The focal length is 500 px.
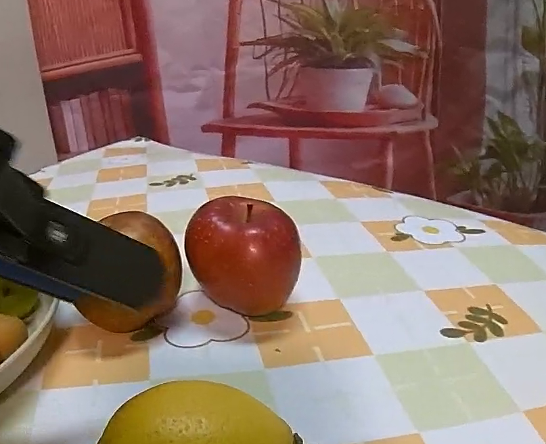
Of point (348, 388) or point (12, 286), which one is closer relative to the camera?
point (348, 388)

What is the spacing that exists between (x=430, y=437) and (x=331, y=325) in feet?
0.30

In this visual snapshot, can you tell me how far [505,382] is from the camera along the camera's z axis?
22.1cm

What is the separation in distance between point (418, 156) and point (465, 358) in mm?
816

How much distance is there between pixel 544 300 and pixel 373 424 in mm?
170

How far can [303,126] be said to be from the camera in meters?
0.95

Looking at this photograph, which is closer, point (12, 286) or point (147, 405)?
point (147, 405)

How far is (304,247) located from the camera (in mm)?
357

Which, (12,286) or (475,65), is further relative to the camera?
(475,65)

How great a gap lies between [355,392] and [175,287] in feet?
0.36

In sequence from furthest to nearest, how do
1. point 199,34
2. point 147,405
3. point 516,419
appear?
point 199,34
point 516,419
point 147,405

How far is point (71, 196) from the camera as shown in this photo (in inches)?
18.94

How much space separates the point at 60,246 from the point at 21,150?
3.846 feet

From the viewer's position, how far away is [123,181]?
0.52m

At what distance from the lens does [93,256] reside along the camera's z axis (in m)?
0.13

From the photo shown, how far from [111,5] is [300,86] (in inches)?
14.34

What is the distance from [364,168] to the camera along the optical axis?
1.00m

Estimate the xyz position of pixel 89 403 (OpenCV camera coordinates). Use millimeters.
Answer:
(-84, 82, 209)

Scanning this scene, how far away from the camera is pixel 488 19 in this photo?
0.91 m

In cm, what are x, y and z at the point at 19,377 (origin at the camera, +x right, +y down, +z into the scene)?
(-12.9, 7.6, 22.5)

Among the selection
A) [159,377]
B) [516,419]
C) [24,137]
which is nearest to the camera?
[516,419]

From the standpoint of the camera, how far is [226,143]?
93.7 cm

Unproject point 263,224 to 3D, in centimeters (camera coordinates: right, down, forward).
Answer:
(-0.5, 0.1, 25.9)
